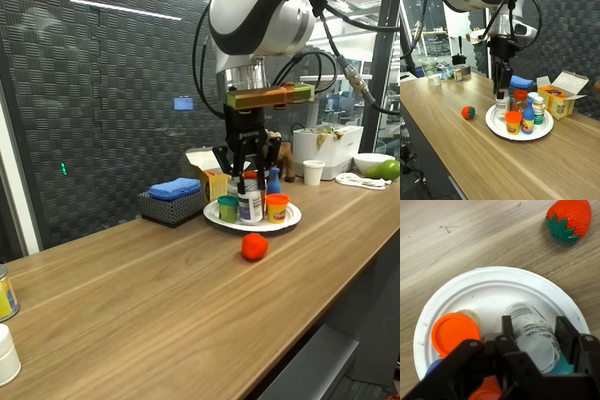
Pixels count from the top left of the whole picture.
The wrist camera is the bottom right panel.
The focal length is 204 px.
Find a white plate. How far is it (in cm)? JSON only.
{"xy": [501, 273], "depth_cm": 23.1}
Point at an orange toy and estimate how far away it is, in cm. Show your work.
Pixel: (571, 219)
Edge pixels: (545, 221), (590, 221)
Size in pixels = 590 − 545 = 45 px
Real size ≈ 4.3 cm
Distance from the camera = focal length × real size / size in pixels = 204 × 4.3 / 45 = 19.5 cm
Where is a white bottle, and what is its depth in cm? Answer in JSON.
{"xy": [534, 335], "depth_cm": 15.6}
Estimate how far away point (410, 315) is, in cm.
26.9
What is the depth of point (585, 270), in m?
0.243
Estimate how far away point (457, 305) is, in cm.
25.6
